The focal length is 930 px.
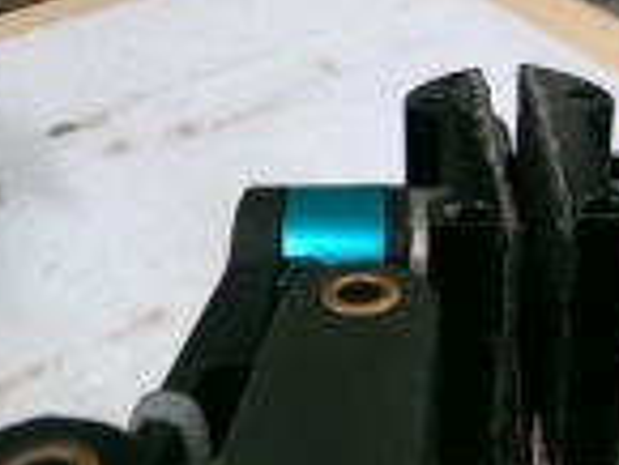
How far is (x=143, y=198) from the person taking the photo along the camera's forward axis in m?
0.484

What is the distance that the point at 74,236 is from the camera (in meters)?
0.466

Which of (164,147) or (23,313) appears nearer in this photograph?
(23,313)

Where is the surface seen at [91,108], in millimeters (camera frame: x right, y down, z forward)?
(-125, -73, 559)

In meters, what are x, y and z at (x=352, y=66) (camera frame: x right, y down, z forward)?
(0.027, -0.101, 0.563)

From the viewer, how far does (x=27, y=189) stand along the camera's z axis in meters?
0.502

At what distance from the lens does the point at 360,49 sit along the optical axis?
581 mm

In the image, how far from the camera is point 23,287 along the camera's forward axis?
441 millimetres

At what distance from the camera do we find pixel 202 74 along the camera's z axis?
57.8 centimetres

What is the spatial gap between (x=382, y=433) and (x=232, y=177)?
0.432m

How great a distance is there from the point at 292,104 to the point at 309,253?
0.454 m

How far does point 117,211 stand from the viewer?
0.478m

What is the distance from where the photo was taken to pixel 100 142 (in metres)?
0.530

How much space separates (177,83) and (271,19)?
94mm

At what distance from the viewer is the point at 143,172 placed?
0.503 m

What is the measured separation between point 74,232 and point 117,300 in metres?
0.060

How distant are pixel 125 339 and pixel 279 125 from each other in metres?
0.168

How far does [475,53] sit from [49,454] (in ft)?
1.721

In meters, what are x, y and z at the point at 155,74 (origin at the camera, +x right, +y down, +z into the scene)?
(-0.093, -0.098, 0.585)
